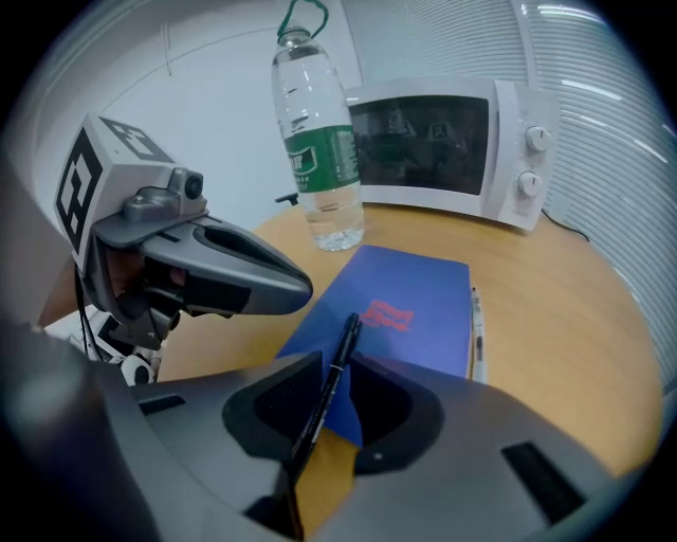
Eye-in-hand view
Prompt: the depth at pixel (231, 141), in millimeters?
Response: ~853 mm

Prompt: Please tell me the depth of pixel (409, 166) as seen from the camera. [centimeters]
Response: ~25.0 cm

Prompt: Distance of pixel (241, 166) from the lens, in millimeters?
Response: ~990 mm

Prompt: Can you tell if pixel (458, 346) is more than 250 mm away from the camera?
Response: no

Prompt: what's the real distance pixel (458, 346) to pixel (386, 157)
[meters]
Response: ~0.321 m

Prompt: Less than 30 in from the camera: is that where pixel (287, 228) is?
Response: yes

